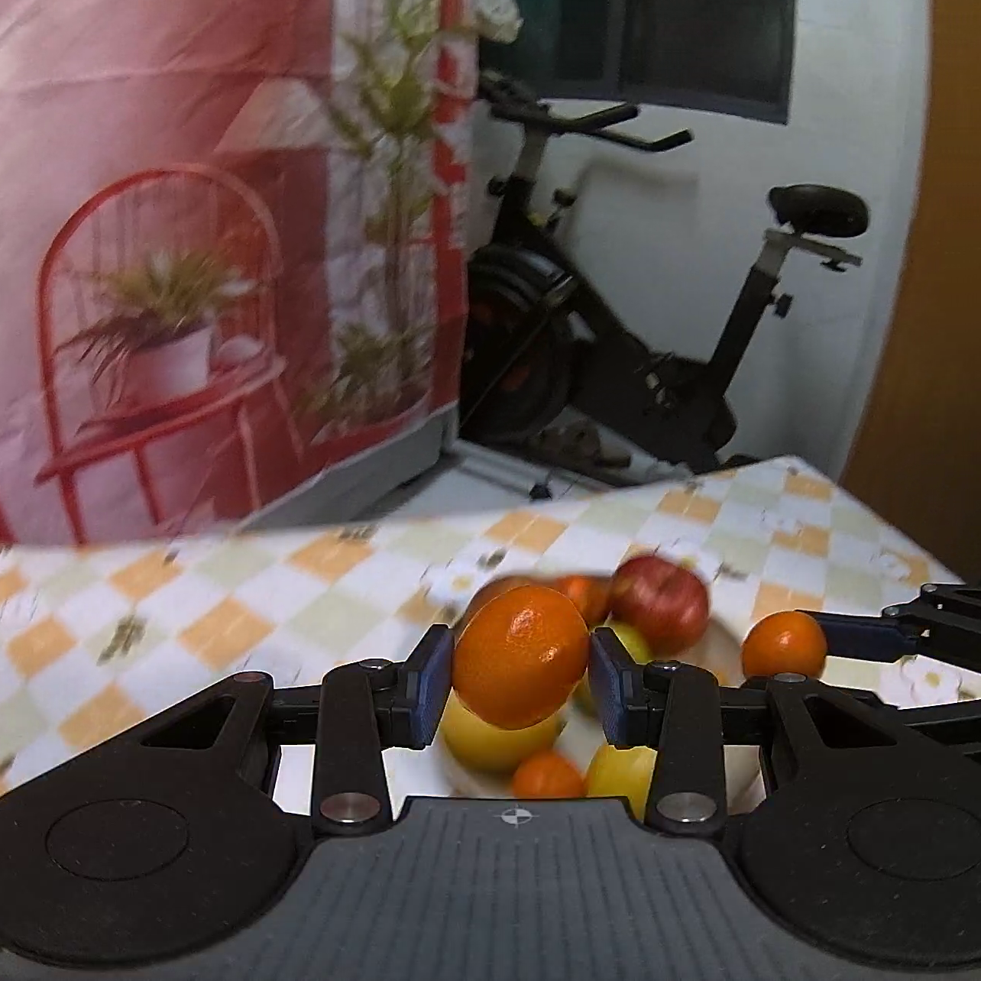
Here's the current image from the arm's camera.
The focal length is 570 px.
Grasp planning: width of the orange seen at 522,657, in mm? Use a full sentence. Measured across, the orange seen at 522,657 comes to 33 mm.
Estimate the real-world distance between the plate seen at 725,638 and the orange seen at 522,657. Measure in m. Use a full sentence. Measured in 3D, the distance from the plate seen at 725,638 to the orange seen at 522,657 is 0.242 m.
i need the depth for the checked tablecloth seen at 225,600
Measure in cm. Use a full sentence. Along the camera's viewing axis, the checked tablecloth seen at 225,600 is 37.2 cm out.
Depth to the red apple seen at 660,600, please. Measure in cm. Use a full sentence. From the viewpoint of this photo, the red apple seen at 660,600 is 31.9 cm away.
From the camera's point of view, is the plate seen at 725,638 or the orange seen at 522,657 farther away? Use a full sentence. Of the orange seen at 522,657 and the plate seen at 725,638, the one sitting further away is the plate.
